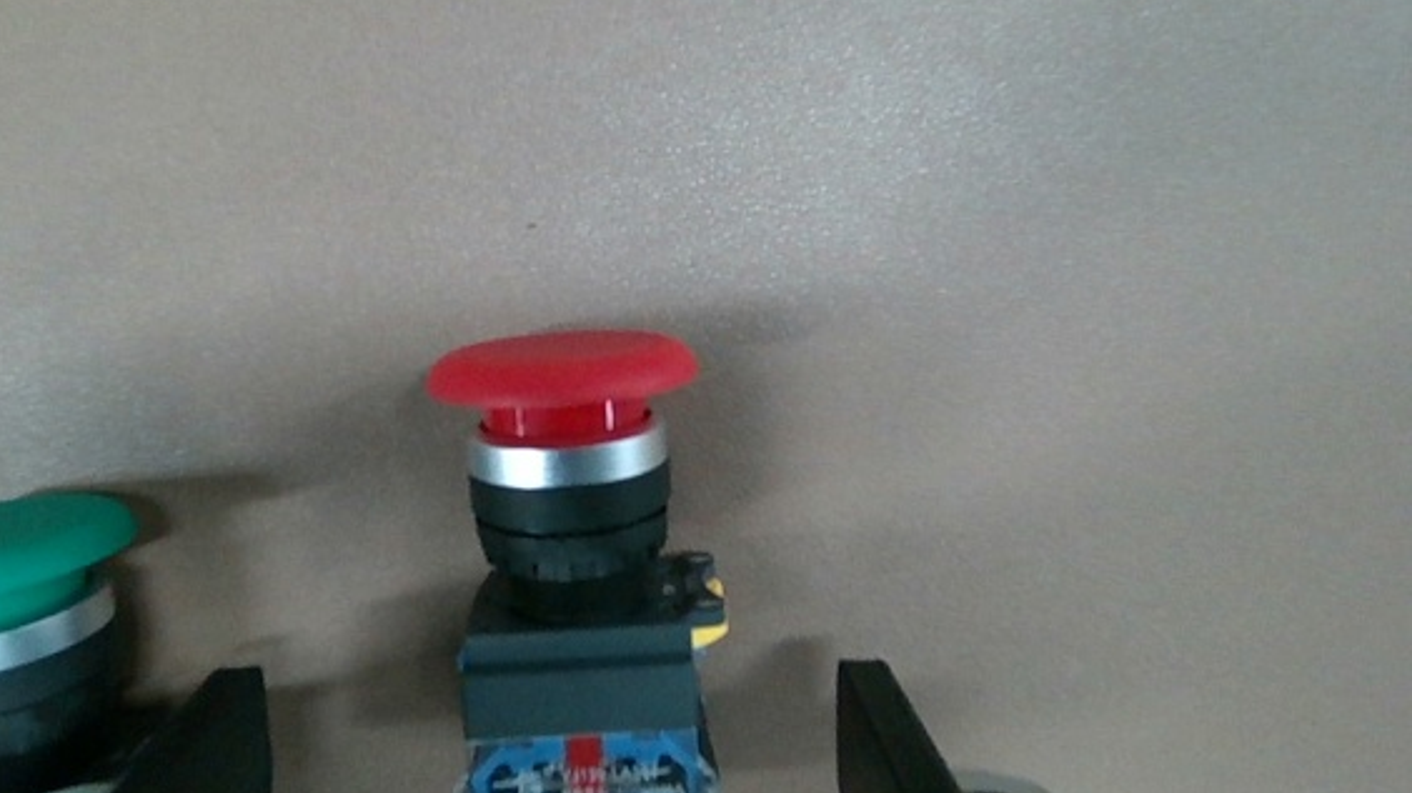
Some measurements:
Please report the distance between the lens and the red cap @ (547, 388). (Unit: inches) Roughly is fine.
It's 5 inches away.
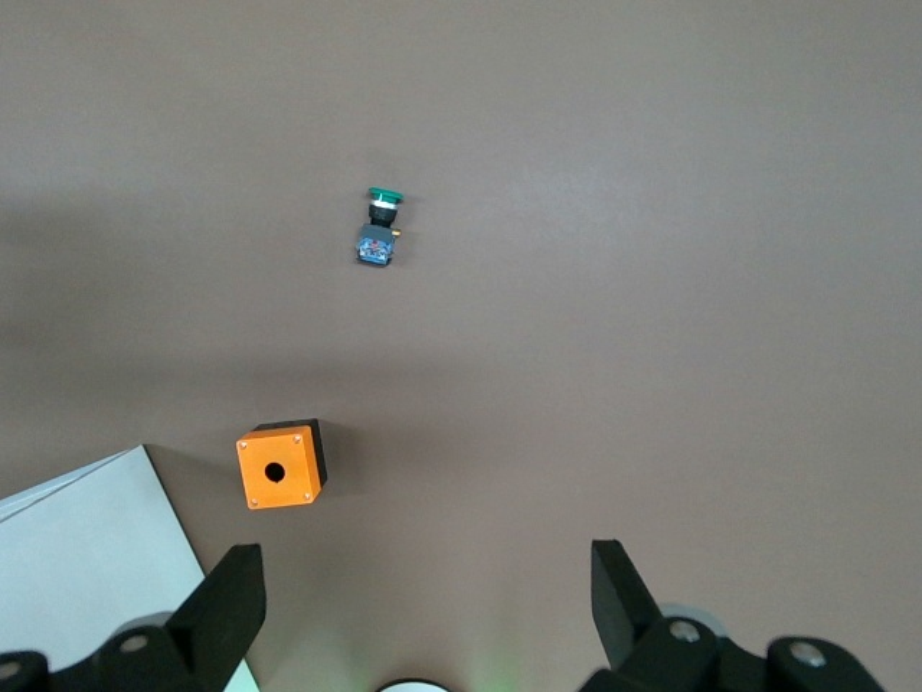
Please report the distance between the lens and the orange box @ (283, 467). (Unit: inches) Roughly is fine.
It's 23 inches away.
